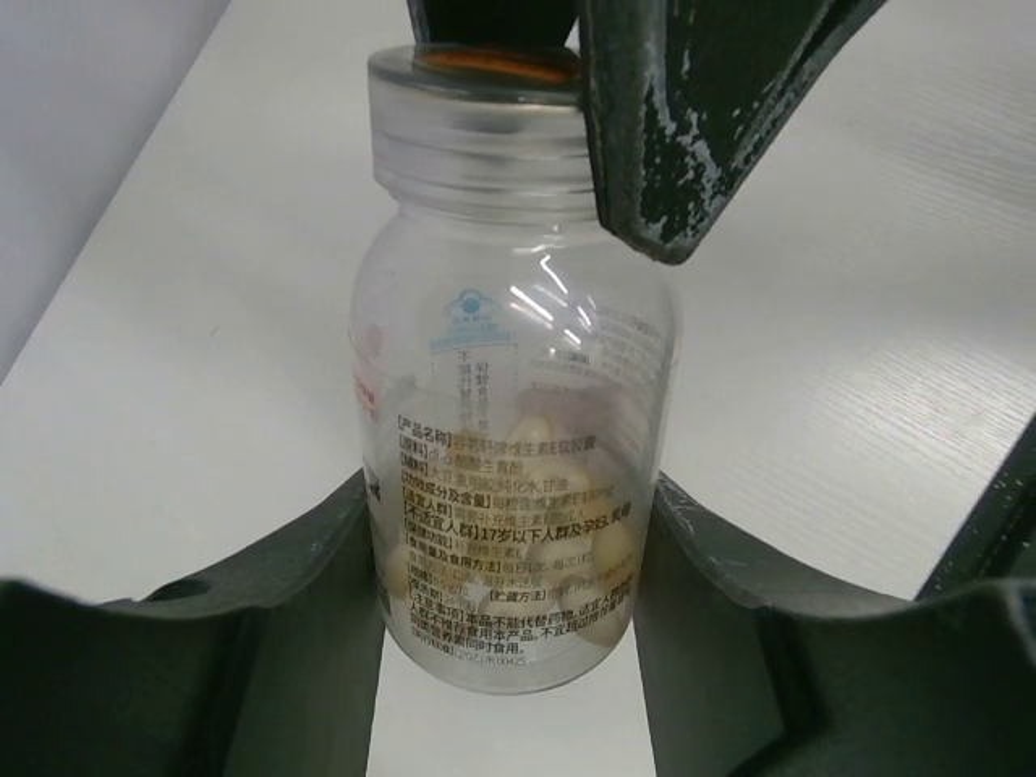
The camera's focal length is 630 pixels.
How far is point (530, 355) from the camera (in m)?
0.088
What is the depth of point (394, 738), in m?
0.435
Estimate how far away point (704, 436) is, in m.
0.407
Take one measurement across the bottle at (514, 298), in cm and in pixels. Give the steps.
Real size: about 9.9 cm
Edges: (499, 692), (525, 53)
Size in pixels = sqrt((525 - 499)^2 + (692 - 53)^2) = 640 px
